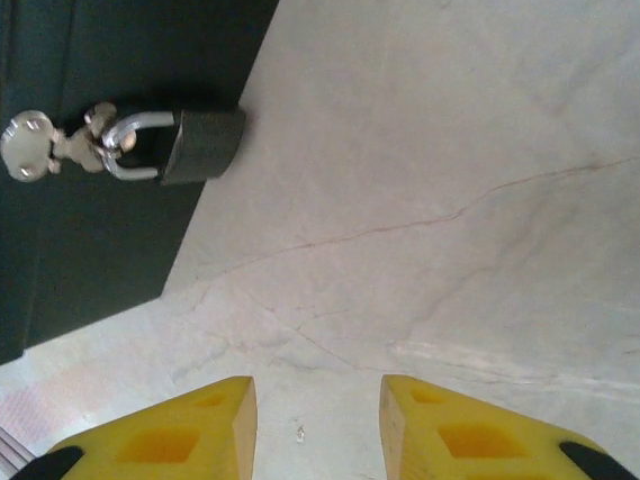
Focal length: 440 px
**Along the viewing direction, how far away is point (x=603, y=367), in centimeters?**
Maybe 12.1 cm.

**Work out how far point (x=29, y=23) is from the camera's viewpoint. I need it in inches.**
Around 4.2 in.

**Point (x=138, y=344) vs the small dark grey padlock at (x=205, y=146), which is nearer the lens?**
Should be the small dark grey padlock at (x=205, y=146).

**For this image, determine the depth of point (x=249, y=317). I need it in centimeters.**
It's roughly 20.4 cm from the lens.

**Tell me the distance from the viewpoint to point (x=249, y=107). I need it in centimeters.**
Looks like 17.3 cm.

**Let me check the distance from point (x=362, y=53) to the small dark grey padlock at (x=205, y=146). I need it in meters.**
I get 0.065 m.

